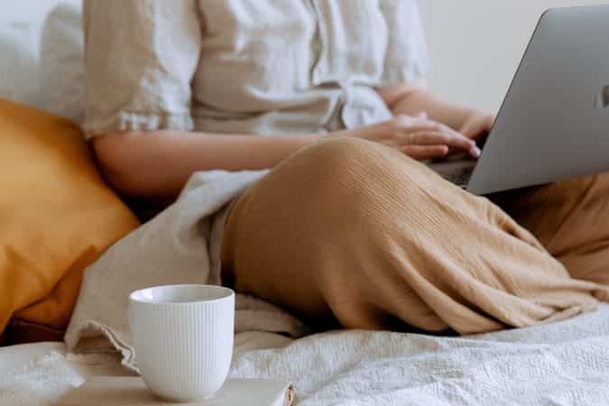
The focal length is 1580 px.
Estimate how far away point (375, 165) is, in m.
1.723
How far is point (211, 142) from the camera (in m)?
1.995
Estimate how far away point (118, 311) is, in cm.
174.7
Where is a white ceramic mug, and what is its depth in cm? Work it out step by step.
Location: (183, 338)
Edge pixels: (178, 285), (188, 401)
Span in pixels = √((188 - 178)² + (401 - 285)²) = 116 px
Real span ≈ 10.4 cm
Depth = focal length × real span / span in pixels = 1580 × 10.4 / 116 = 141.7 cm
